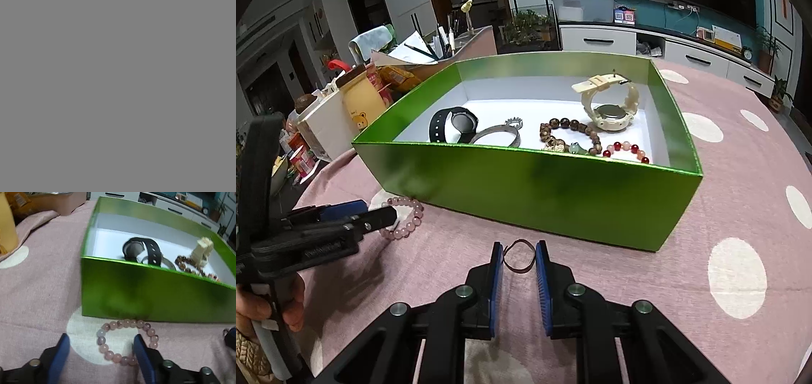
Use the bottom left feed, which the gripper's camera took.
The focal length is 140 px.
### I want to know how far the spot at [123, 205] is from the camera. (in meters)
0.23 m.

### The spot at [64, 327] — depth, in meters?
0.12 m.

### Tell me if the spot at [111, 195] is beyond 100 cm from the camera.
Yes.

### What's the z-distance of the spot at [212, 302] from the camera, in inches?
5 in.

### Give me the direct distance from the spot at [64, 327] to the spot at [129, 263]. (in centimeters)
9 cm.

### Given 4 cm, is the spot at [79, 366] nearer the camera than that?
No.

